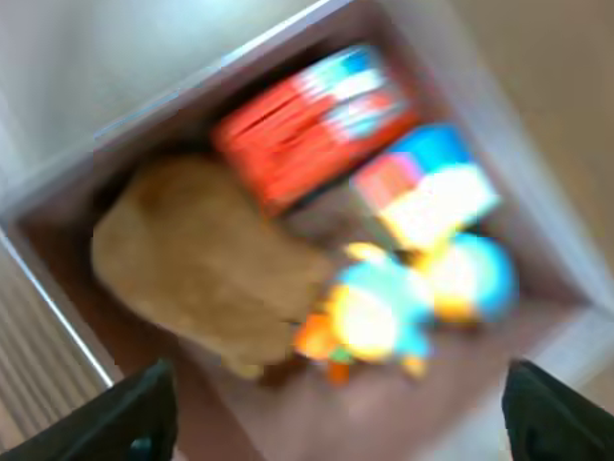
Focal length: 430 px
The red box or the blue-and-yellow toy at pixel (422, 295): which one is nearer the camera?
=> red box
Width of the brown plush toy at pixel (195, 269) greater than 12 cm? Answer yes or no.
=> No.
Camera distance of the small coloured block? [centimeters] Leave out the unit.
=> 21.6
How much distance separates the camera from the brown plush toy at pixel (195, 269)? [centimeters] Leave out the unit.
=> 17.2
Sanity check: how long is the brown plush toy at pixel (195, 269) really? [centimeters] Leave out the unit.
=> 8.7
